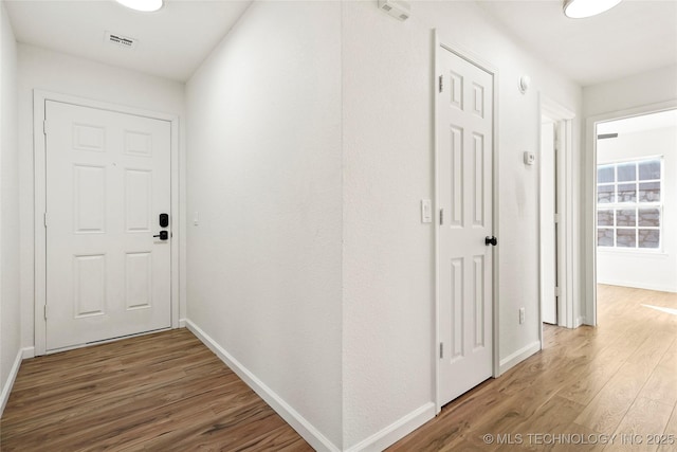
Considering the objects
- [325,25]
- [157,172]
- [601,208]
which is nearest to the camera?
[325,25]

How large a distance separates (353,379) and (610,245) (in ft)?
21.0

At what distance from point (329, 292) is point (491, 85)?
1.84m

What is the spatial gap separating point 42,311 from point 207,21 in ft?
8.69

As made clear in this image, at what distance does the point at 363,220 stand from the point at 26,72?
3.10 m

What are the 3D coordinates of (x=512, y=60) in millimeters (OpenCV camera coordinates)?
(1313, -1245, 2518)

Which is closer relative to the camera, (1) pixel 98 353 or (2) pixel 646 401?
(2) pixel 646 401

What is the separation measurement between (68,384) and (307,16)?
2757 mm

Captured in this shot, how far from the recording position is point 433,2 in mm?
1841

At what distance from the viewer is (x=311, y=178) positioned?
5.35ft

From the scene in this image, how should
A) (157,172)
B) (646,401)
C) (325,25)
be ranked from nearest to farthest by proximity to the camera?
(325,25) → (646,401) → (157,172)

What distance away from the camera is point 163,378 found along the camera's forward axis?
2.34m

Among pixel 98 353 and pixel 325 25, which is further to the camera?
pixel 98 353

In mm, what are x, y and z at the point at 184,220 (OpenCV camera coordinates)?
(-1578, -54, 3420)

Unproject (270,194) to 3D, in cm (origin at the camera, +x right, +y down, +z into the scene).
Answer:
(-41, -19, 198)

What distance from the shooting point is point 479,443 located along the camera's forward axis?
163 cm

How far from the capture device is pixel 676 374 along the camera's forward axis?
2332 millimetres

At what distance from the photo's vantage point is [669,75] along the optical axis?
9.91 ft

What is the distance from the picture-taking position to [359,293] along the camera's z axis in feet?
4.94

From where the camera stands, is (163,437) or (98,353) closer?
(163,437)

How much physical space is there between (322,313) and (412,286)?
1.63 ft

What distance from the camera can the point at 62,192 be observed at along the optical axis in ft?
9.25

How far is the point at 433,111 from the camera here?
1.83 metres
